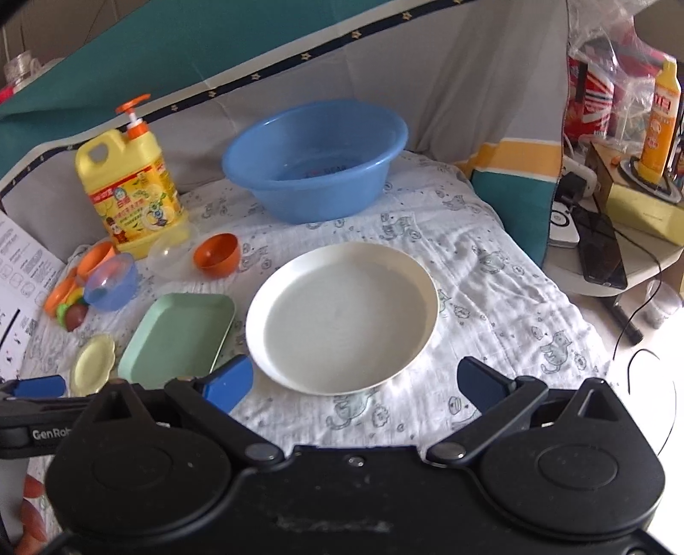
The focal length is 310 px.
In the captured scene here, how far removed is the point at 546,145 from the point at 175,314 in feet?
1.801

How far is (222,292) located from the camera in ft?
1.217

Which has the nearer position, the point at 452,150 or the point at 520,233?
the point at 520,233

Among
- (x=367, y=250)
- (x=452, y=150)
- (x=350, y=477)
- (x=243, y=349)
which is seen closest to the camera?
(x=350, y=477)

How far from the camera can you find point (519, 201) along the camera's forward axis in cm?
42.5

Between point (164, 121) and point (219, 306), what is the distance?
17.08 inches

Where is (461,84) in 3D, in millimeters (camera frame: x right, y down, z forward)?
(189, -348, 462)

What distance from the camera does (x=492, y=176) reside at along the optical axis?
471 millimetres

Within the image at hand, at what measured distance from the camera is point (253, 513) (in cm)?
4.0

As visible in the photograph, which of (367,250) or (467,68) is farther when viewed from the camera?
(467,68)

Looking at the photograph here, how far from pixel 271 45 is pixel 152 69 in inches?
8.74

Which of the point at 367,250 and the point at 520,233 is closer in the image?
the point at 367,250

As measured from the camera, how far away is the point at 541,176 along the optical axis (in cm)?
38.1

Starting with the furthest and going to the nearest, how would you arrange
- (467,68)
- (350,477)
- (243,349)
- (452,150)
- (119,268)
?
(452,150) > (467,68) > (119,268) > (243,349) > (350,477)

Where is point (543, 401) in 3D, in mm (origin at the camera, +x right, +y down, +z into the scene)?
(53, 33, 73)

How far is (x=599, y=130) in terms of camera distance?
523 mm

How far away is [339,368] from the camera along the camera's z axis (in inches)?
10.86

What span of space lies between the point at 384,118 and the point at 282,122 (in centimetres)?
18.3

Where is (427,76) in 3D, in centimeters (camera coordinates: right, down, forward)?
(12.6, -35.5, 45.8)

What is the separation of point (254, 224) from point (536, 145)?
434 mm

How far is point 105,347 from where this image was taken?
1.043ft

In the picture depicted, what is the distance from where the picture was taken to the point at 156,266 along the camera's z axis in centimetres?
38.9

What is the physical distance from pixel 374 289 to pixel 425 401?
0.450 feet
